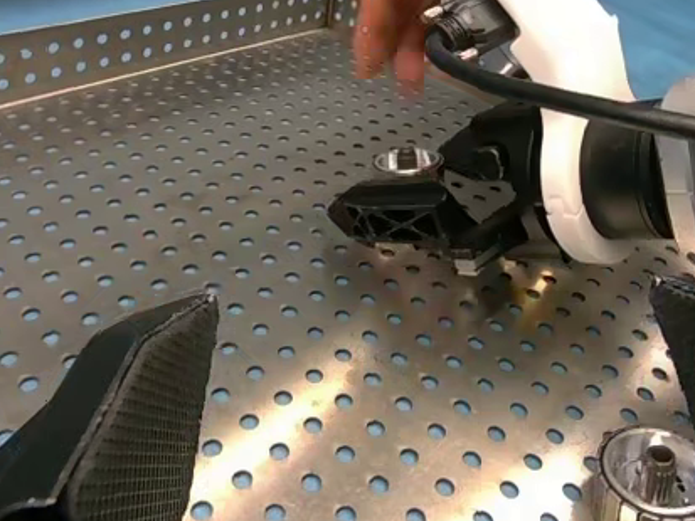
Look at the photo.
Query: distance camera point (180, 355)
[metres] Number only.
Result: 0.090
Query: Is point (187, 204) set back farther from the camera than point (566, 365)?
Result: Yep
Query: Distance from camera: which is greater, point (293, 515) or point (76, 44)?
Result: point (76, 44)
